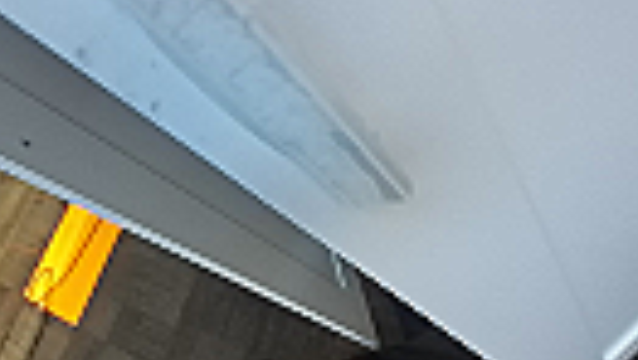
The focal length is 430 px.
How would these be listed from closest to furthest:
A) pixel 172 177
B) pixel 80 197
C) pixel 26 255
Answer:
pixel 80 197 → pixel 172 177 → pixel 26 255

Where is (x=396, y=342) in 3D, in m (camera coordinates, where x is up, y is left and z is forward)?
(-0.395, -0.186, 1.042)

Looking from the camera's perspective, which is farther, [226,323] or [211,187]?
[226,323]

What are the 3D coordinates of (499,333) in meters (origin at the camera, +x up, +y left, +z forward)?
(-0.146, -0.170, 0.417)

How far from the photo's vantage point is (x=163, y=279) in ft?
5.190

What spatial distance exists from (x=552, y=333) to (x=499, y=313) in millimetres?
163

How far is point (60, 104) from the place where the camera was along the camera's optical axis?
0.471m

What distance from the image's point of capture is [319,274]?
915 mm

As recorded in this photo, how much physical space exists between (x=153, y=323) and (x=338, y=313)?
907 mm

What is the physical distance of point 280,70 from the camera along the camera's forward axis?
0.395 ft

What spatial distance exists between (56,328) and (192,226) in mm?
1659

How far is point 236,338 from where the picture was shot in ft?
4.196

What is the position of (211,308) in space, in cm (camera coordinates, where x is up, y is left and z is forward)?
(-43.0, 35.7, 138.2)

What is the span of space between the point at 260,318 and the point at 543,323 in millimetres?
944

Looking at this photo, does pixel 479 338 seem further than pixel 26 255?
No

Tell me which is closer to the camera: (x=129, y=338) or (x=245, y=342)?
(x=245, y=342)

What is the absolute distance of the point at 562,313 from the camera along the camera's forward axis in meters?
0.475

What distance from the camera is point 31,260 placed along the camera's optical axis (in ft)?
7.300

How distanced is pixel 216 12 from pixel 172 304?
60.95 inches

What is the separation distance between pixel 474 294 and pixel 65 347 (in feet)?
6.222

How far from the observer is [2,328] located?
2.044 meters

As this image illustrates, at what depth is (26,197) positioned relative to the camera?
8.843ft

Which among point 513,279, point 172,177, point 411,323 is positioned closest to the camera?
point 513,279
